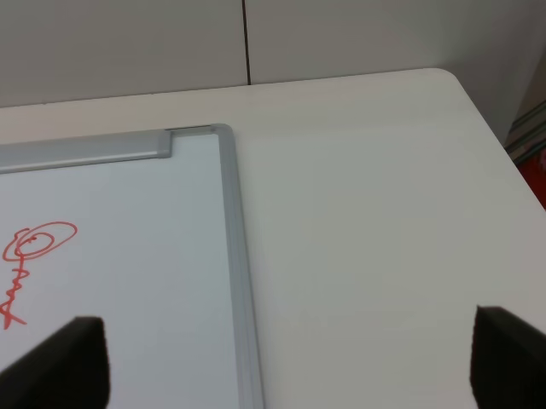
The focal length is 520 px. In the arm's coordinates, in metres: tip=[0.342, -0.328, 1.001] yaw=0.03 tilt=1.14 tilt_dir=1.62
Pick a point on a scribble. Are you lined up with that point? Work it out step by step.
Scribble: pixel (33, 255)
Spot straight below the gripper: below the picture
Gap right in the picture ≈ -0.219 m
Gap up in the picture ≈ 0.230 m
Picture right, in the arm's axes = (cos(yaw), sin(yaw)) = (cos(0.03), sin(0.03)) = (1.000, 0.030)
Picture up, in the arm's axes = (-sin(yaw), cos(yaw)) = (-0.030, 1.000)
Move = gap right * picture right + gap up * picture up = -0.219 * (1.000, 0.030) + 0.230 * (-0.030, 1.000) = (-0.226, 0.223) m
Target = tip + move = (0.342, -0.328) + (-0.226, 0.223) = (0.116, -0.105) m
Distance to move = sqrt((-0.226)^2 + 0.223^2) = 0.317 m
Lined up (within 0.02 m)? 0.317 >= 0.02, so no
